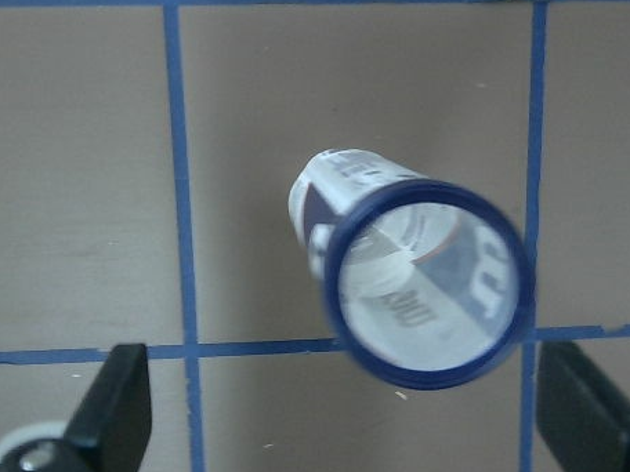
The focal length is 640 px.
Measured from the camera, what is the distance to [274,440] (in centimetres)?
46.1

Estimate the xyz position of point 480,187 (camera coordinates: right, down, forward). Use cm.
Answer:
(11.4, -3.4, 44.6)

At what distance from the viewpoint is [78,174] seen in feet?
1.366

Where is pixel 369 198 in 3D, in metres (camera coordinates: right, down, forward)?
(0.023, -0.016, 0.277)

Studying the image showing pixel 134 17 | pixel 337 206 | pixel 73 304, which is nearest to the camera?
pixel 337 206

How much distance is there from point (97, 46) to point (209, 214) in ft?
0.431

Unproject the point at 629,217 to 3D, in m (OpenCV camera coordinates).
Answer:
(0.221, -0.013, 0.460)

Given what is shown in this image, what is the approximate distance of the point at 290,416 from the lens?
45.9 centimetres

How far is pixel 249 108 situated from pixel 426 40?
12.7 centimetres

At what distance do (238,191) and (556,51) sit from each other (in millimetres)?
236

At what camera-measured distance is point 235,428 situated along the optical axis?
457 mm

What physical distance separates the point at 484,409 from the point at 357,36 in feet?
0.909

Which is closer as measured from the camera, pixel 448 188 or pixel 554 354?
pixel 554 354

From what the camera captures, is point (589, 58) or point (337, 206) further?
point (589, 58)

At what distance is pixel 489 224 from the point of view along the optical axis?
0.969 ft

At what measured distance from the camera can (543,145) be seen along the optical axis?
1.464 feet

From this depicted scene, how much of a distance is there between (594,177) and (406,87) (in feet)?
0.483

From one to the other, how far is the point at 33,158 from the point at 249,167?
142 millimetres

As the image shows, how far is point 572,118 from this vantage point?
445 millimetres

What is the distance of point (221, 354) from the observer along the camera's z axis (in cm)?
44.6

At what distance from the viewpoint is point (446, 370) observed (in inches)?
11.62

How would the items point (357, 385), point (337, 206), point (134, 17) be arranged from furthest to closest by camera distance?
point (357, 385) > point (134, 17) > point (337, 206)
